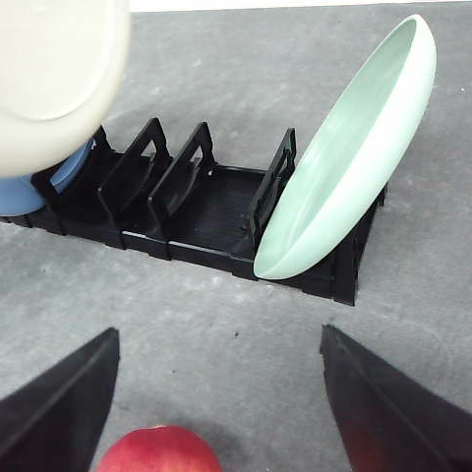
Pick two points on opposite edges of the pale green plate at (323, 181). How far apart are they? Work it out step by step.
Real span: about 16.5 cm
Edges: (272, 279), (432, 34)
Span in the image = sqrt((432 - 272)^2 + (279 - 34)^2) = 293 px
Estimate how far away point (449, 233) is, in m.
0.364
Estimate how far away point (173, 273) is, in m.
0.405
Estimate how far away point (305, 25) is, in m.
0.636
